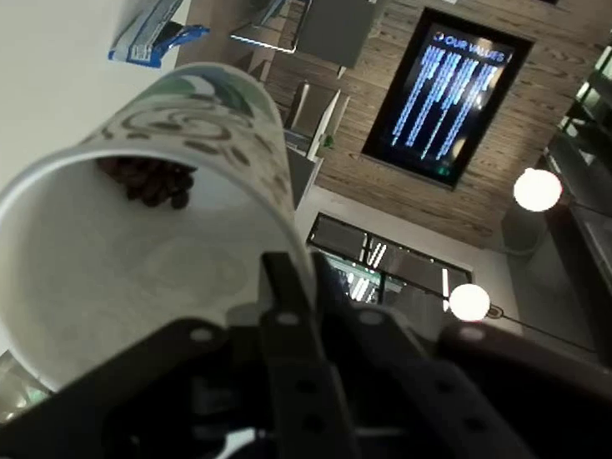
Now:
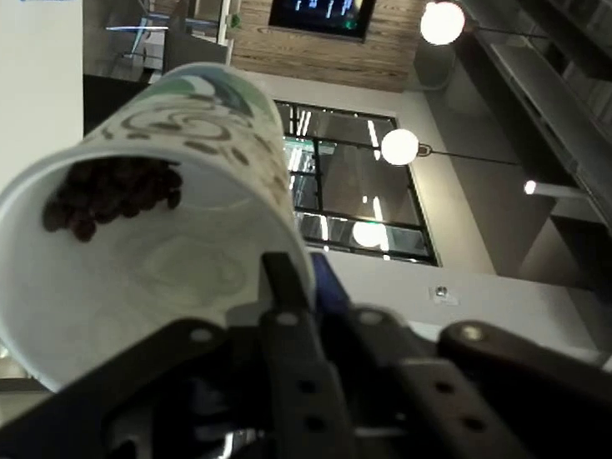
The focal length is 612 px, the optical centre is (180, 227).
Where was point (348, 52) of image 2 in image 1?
[436, 197]
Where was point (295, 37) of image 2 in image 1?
[384, 170]
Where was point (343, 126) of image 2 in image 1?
[416, 267]
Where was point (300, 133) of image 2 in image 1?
[371, 264]
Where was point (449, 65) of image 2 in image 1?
[539, 234]
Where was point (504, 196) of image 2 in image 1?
hidden
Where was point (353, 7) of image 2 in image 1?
[450, 155]
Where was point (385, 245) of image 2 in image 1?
hidden
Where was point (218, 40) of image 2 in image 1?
[308, 155]
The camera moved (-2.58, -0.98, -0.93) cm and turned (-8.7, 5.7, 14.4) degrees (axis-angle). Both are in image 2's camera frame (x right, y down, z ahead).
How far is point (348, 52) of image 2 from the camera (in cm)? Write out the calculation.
Match in image 1: (436, 197)
Lens distortion: small
Without the rotation = (436, 197) rotated by (8.7, -5.7, -14.4) degrees = (347, 51)
Parallax in x = 347 - 348 = -1 px, too small to triangulate
Depth ≈ 538.2 cm
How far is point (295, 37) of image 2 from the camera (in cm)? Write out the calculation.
Match in image 1: (384, 170)
Lens distortion: small
Without the rotation = (384, 170) rotated by (8.7, -5.7, -14.4) degrees = (292, 36)
Parallax in x = 292 - 295 = -3 px, too small to triangulate
Depth ≈ 523.1 cm
